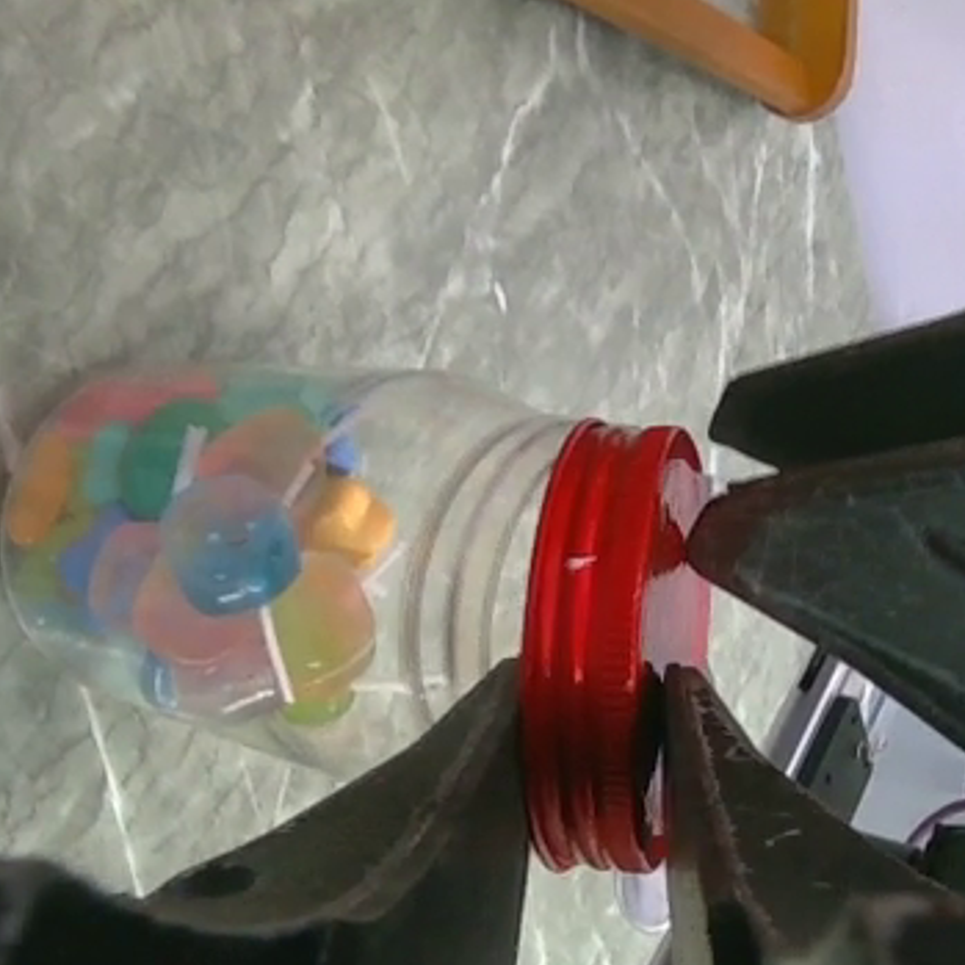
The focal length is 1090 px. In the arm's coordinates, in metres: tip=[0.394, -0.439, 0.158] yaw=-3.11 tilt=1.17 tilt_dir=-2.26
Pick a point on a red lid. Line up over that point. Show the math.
Red lid: pixel (620, 604)
Where the gripper would land: (376, 647)
Offset right in the image: about -0.009 m (measured parallel to the ground, though from here the point appears right of the landing spot)
Offset up in the image: about 0.012 m
Image right, in the arm's axes = (cos(yaw), sin(yaw)) = (cos(-3.11), sin(-3.11)) = (-1.000, -0.032)
Image up, in the arm's axes = (-sin(yaw), cos(yaw)) = (0.032, -1.000)
Move = offset right * image right + offset up * image up = -0.009 * (-1.000, -0.032) + 0.012 * (0.032, -1.000) = (0.009, -0.012) m
Target = tip + move = (0.394, -0.439) + (0.009, -0.012) = (0.403, -0.451) m
Length of the move = sqrt(0.009^2 + (-0.012)^2) = 0.015 m
Already lined up (within 0.02 m)? 0.015 < 0.02, so yes
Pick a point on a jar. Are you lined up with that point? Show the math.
Jar: pixel (275, 559)
Where the gripper would land: (376, 647)
Offset right in the image: about -0.005 m
Offset up in the image: about 0.012 m
Image right, in the arm's axes = (cos(yaw), sin(yaw)) = (cos(-3.11), sin(-3.11)) = (-1.000, -0.032)
Image up, in the arm's axes = (-sin(yaw), cos(yaw)) = (0.032, -1.000)
Move = offset right * image right + offset up * image up = -0.005 * (-1.000, -0.032) + 0.012 * (0.032, -1.000) = (0.005, -0.012) m
Target = tip + move = (0.394, -0.439) + (0.005, -0.012) = (0.399, -0.451) m
Length of the move = sqrt(0.005^2 + (-0.012)^2) = 0.013 m
Lined up (within 0.02 m)? 0.013 < 0.02, so yes
